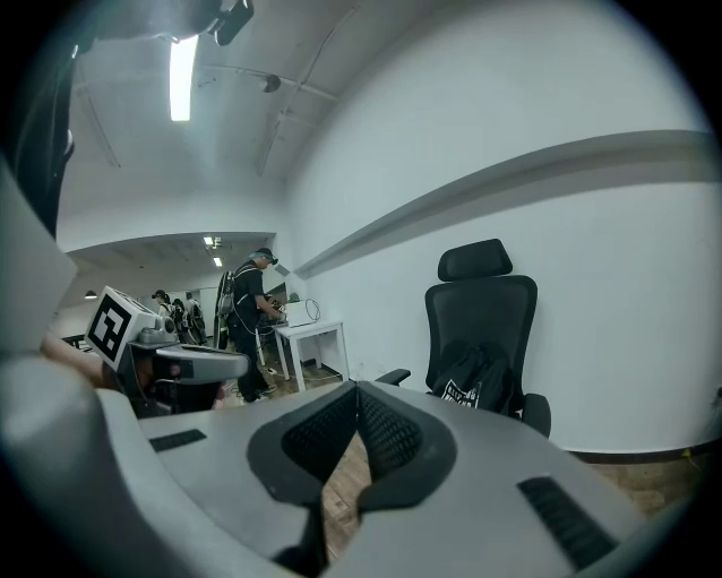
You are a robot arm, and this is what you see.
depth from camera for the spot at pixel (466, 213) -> Roughly 74.0 cm from the viewpoint.
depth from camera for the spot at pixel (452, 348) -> Roughly 71.5 cm from the viewpoint.
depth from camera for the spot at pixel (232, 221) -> Roughly 184.2 cm from the viewpoint.
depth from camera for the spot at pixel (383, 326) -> Roughly 125.5 cm from the viewpoint.
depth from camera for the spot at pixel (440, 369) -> Roughly 73.1 cm from the viewpoint.
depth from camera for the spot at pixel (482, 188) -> Roughly 65.3 cm from the viewpoint.
